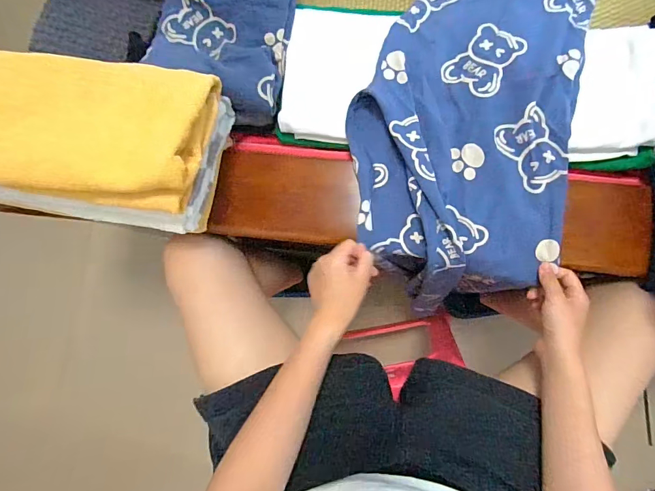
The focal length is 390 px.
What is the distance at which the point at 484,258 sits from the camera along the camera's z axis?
1.645ft

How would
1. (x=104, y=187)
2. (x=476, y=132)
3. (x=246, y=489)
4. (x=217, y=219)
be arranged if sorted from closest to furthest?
(x=246, y=489), (x=104, y=187), (x=476, y=132), (x=217, y=219)

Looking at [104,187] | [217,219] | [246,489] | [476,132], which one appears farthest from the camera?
[217,219]

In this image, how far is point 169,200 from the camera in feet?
1.417

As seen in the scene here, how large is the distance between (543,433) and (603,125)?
15.34 inches

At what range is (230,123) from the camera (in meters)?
0.539

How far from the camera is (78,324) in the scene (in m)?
1.276

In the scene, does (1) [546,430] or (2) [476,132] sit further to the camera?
(2) [476,132]

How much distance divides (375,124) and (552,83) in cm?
23.2

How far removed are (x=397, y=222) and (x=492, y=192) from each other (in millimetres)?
132

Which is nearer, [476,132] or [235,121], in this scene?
[476,132]

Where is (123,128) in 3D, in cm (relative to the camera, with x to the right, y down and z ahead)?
(-21.7, -12.8, 43.7)

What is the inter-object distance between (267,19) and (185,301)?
39.5 centimetres

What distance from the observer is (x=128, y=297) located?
138.9 cm

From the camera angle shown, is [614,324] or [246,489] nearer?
[246,489]

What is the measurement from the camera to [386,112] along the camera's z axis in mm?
496

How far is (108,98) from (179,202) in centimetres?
14.6

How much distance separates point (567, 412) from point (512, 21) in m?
0.485

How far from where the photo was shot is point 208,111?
450 mm

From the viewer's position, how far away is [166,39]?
0.542 metres

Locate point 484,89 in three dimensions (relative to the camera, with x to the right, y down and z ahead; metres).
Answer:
(0.207, -0.205, 0.484)

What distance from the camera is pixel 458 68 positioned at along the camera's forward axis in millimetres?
500

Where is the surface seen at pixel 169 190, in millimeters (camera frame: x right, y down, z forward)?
(-163, -59, 423)
